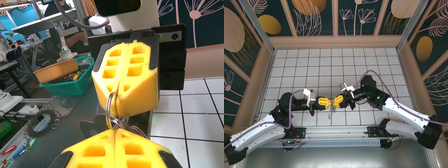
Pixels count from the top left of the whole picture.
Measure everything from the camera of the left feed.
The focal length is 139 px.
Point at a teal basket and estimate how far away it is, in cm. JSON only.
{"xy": [75, 85], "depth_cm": 68.4}
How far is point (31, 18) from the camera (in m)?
3.57
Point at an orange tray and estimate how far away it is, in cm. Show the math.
Pixel: (56, 71)
Opposite edges: (36, 77), (77, 63)
Span in the image = √((77 − 36)² + (77 − 63)²) = 43 px
True span ≈ 22.8 cm
Depth = focal length × true span ÷ span in the image = 139 × 22.8 ÷ 43 = 73.7 cm
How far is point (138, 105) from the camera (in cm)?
9.6
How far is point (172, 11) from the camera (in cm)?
54.5
